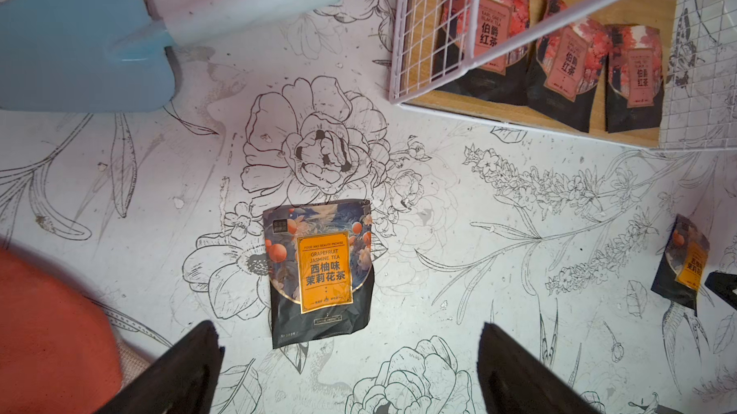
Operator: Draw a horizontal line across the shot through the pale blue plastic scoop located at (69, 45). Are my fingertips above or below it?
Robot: below
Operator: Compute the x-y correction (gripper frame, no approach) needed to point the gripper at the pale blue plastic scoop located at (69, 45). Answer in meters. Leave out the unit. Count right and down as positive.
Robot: [-0.151, -0.084]
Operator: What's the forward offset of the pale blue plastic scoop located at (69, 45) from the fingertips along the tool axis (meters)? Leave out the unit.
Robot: 0.101
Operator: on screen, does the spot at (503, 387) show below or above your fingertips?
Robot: below
